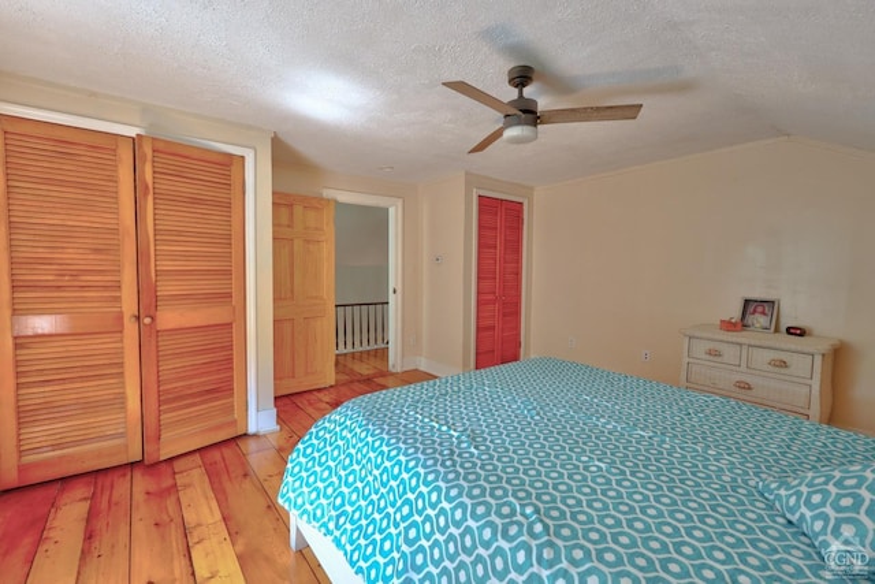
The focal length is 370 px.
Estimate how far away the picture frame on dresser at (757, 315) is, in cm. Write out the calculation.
Endpoints: (741, 315), (777, 315)
Actual size ≈ 28.4 cm
Size in the image = 777 - 741 = 36 px
Distance from the camera = focal length × actual size / size in the image = 370 × 28.4 / 36 = 291.9 cm
